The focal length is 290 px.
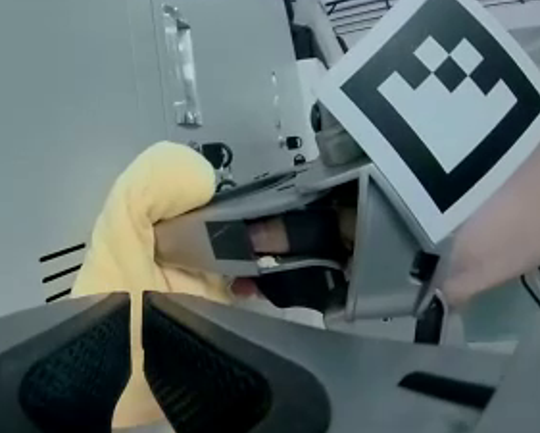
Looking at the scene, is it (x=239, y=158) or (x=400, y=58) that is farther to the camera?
(x=239, y=158)

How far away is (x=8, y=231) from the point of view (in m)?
0.09

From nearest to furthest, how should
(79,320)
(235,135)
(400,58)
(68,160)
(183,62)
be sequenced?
(79,320) < (400,58) < (68,160) < (183,62) < (235,135)

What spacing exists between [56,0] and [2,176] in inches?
4.12

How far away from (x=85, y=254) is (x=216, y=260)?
0.236ft

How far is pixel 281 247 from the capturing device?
0.437 feet

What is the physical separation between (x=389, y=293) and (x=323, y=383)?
0.196ft

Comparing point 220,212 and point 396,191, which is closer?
point 396,191

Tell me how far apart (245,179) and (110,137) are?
21.4 centimetres

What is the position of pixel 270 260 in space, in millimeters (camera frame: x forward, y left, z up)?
(135, 0, -19)

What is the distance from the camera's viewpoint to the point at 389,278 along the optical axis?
0.366ft

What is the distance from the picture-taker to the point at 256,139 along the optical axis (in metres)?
0.40

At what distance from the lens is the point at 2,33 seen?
0.07m

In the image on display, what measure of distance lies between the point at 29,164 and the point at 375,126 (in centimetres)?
14.2

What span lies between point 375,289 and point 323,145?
0.192ft

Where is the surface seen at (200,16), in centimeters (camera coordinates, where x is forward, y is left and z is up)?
(25.3, 5.5, 20.4)

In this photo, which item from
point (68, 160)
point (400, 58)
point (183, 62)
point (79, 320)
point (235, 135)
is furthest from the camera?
point (235, 135)

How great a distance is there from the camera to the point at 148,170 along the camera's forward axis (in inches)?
5.61

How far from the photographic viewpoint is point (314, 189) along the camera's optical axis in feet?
0.37

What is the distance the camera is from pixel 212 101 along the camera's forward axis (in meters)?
0.27

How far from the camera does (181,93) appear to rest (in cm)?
22.1

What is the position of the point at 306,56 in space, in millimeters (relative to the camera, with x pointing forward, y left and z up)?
(1363, -224, 750)

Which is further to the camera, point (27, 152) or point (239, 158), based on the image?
point (239, 158)
